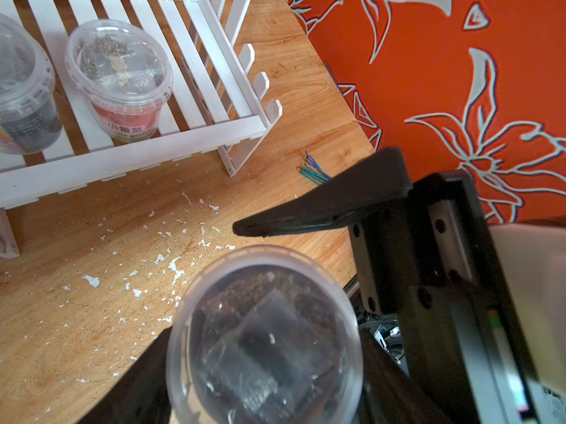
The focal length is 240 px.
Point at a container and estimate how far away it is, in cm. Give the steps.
Location: (116, 59)
Endpoints: (87, 98), (164, 52)
Size in the image = √((164 - 87)² + (98 - 52)²) = 90 px
Physical size ≈ 6.9 cm
Distance = focal length × physical size / size in the image = 240 × 6.9 / 90 = 18.4 cm
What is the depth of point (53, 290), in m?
0.27
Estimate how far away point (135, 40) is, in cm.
18.8
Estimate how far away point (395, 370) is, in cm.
6.9
